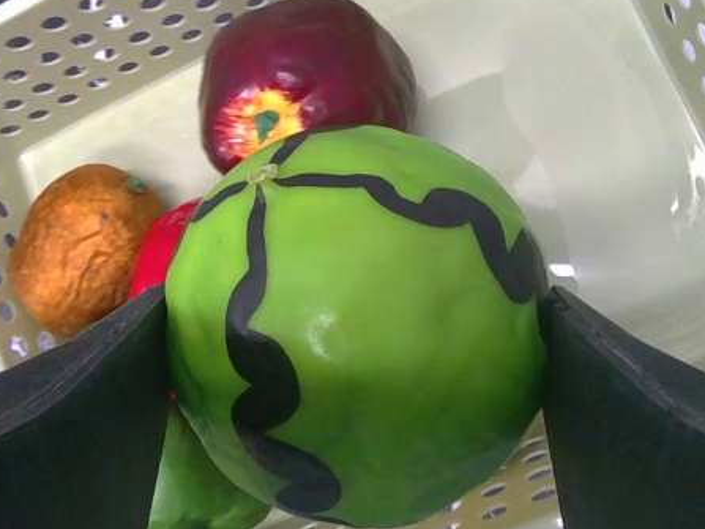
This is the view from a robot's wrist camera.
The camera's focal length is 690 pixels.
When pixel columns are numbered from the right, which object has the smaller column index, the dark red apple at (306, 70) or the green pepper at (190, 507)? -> the dark red apple
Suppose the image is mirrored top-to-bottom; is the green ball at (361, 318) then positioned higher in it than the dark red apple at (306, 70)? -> yes
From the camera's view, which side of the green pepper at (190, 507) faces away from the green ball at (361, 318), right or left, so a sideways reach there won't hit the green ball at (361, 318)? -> left
